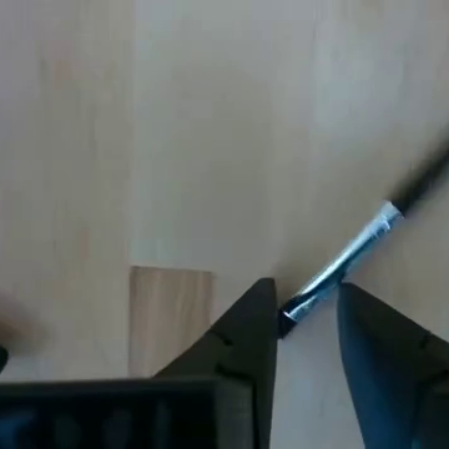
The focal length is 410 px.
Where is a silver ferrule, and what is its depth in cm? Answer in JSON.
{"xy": [326, 281], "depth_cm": 10.7}
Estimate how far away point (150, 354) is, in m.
0.110
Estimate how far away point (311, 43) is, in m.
0.094
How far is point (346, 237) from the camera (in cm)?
10.6
